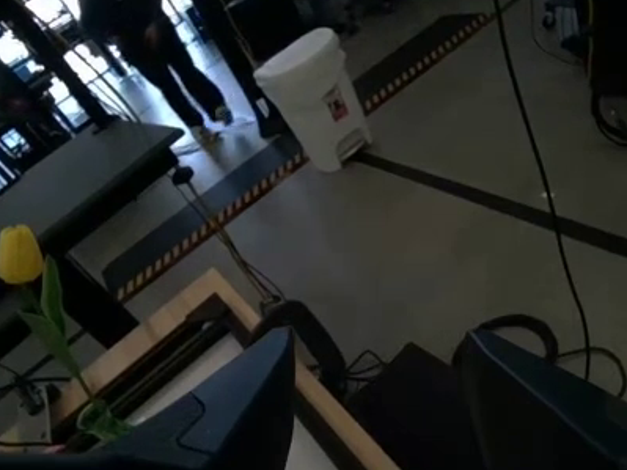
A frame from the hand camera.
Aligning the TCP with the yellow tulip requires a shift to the left.
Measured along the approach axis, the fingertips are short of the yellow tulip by 28.3 cm.
